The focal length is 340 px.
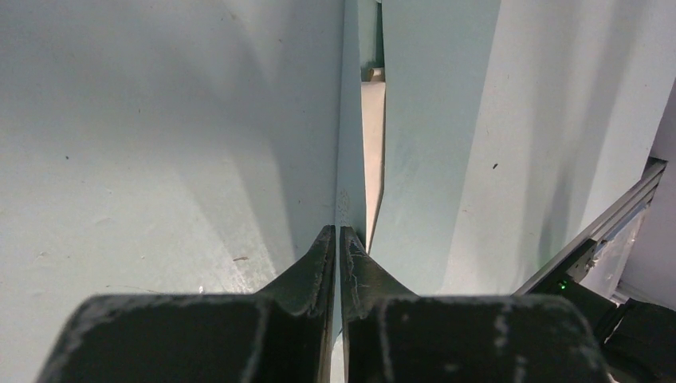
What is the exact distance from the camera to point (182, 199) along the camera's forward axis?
0.471 ft

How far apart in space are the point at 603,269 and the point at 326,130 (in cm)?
61.4

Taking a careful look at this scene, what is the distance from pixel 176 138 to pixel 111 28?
0.041m

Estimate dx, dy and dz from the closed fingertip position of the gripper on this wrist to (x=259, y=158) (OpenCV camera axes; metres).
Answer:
(-0.035, -0.034, 0.007)

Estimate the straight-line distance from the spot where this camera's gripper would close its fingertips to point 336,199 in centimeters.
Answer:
4.4

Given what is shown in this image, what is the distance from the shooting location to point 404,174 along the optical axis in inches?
8.47

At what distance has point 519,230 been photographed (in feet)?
1.114

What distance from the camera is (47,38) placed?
10.3 centimetres

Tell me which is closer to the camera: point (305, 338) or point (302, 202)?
point (305, 338)

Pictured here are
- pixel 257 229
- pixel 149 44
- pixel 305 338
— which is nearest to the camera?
pixel 305 338

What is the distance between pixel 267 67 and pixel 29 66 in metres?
0.077

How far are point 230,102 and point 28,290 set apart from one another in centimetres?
10.2

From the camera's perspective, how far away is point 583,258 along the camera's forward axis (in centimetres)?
46.0

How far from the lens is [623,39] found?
31.2 centimetres

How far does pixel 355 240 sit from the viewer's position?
124 millimetres

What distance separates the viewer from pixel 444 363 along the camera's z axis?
0.030 meters

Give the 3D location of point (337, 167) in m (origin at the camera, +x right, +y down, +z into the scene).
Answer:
(-0.002, -0.013, 0.183)

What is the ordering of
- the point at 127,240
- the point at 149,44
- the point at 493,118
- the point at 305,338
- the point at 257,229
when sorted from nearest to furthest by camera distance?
1. the point at 305,338
2. the point at 149,44
3. the point at 127,240
4. the point at 257,229
5. the point at 493,118

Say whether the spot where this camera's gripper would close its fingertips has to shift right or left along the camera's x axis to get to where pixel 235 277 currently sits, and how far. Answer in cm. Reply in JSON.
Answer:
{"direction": "left", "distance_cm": 5.2}

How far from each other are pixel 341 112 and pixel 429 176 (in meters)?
0.088

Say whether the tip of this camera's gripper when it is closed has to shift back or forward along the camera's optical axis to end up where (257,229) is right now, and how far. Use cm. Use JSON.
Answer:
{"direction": "forward", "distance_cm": 2.1}

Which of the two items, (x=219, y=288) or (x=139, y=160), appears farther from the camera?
(x=219, y=288)

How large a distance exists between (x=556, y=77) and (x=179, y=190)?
28.8 cm

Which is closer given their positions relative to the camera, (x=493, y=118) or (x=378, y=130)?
(x=378, y=130)

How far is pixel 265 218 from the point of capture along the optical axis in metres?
0.170

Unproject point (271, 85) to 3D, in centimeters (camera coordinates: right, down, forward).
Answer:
(-3.0, -4.5, 14.7)

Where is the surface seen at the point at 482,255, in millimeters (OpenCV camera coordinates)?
(132, 59, 316)
